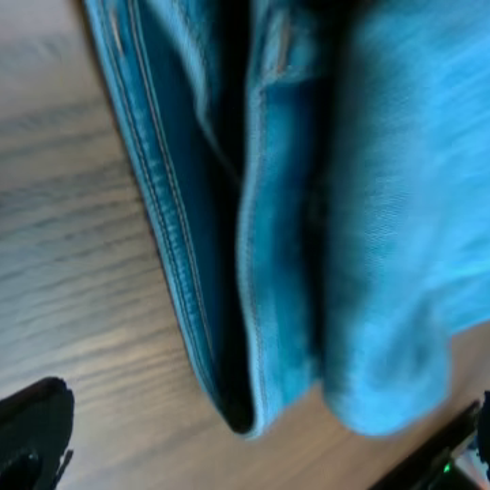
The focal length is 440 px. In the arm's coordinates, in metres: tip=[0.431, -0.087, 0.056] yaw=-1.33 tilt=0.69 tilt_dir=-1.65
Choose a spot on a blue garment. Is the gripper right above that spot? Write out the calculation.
Blue garment: at (381, 213)
Going straight down, the gripper lands at: (146, 252)
Gap right in the picture: about 0.052 m
Gap up in the picture: about 0.018 m
Picture right, in the arm's axes = (cos(yaw), sin(yaw)) = (cos(-1.33), sin(-1.33)) = (0.238, -0.971)
Picture up, in the arm's axes = (-sin(yaw), cos(yaw)) = (0.971, 0.238)
Move = gap right * picture right + gap up * picture up = 0.052 * (0.238, -0.971) + 0.018 * (0.971, 0.238) = (0.030, -0.046) m
New position = tip + move = (0.431, -0.087) + (0.030, -0.046) = (0.461, -0.133) m
Length of the move = sqrt(0.030^2 + (-0.046)^2) = 0.055 m
Lined up (within 0.02 m)? 0.055 >= 0.02, so no
